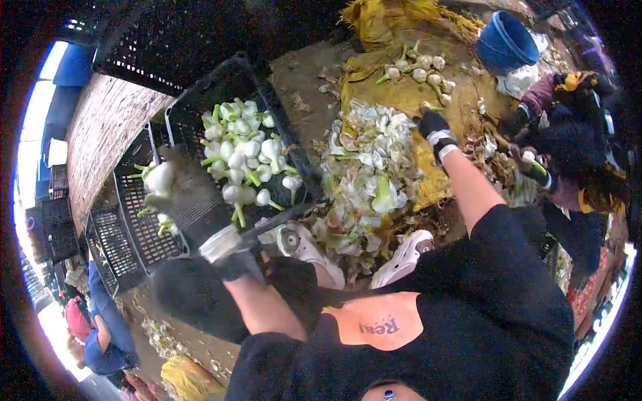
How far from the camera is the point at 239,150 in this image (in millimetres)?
515

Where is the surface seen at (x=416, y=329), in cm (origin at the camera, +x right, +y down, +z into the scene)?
(11.0, 15.9, 18.9)

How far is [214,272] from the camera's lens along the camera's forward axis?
0.25 m

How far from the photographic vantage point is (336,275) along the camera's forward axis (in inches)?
23.37

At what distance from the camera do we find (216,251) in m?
0.25

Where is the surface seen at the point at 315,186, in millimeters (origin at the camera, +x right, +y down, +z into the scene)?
(-26, -29, 608)

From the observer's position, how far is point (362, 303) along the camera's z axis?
27.2 centimetres

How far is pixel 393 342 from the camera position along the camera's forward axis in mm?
193

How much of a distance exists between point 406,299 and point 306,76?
69.1cm

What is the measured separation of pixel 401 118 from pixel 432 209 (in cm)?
32.3

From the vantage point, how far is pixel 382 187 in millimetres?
531

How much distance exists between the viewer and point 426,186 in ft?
2.03

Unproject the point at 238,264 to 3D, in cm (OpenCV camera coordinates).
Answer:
(-12.0, 9.6, 26.1)

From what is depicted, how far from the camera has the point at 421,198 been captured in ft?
2.04

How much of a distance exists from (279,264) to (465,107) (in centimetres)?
81.6
